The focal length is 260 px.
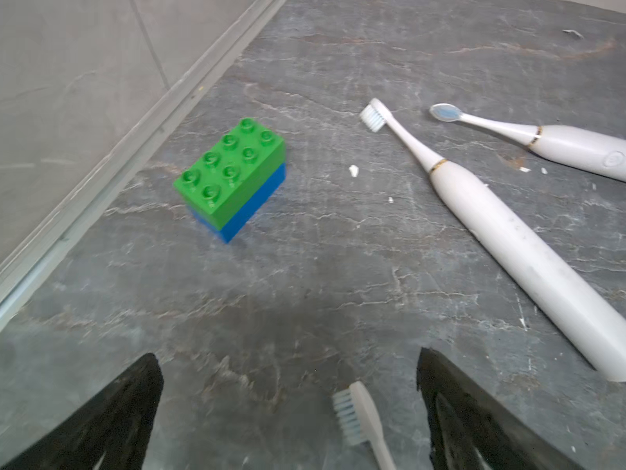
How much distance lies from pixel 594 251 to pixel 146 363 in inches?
10.32

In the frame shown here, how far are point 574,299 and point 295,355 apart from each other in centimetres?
14.9

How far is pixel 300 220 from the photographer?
18.1 centimetres

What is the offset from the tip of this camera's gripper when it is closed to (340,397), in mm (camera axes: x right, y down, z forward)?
(22, 31, 43)

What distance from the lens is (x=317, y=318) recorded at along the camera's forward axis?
0.155 m

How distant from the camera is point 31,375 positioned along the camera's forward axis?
129 mm

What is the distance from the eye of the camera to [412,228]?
0.607 ft

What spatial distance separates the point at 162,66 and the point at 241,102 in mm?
112

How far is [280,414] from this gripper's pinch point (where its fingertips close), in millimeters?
53

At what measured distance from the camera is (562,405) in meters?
0.148

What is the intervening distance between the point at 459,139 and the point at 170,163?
233mm

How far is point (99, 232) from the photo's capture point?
0.542ft

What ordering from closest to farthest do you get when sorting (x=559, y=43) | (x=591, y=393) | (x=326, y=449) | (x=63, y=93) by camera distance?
1. (x=326, y=449)
2. (x=591, y=393)
3. (x=63, y=93)
4. (x=559, y=43)

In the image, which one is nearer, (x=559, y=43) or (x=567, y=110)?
(x=567, y=110)

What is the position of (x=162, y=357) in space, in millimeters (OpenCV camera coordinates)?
(-83, 62, 139)

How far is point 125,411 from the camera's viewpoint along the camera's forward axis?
7.3cm

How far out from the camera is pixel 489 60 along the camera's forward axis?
0.274 metres

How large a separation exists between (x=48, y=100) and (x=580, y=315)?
0.363 m

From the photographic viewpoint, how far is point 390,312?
0.525ft

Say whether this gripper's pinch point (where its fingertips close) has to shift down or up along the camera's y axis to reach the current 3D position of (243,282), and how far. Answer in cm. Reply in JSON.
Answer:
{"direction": "up", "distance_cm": 2.0}

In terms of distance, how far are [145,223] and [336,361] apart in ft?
0.487

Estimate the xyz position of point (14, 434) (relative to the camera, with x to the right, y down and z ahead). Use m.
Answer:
(-0.146, 0.091, 0.119)

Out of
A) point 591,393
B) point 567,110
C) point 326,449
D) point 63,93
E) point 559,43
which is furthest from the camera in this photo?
point 559,43

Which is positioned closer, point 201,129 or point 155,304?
point 155,304

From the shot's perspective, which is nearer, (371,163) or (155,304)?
(155,304)

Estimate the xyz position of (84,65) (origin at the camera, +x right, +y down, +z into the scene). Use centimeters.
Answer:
(-18.4, -12.8, 19.1)

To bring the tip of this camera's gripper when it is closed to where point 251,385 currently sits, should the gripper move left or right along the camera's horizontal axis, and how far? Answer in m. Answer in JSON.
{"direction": "left", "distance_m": 0.024}
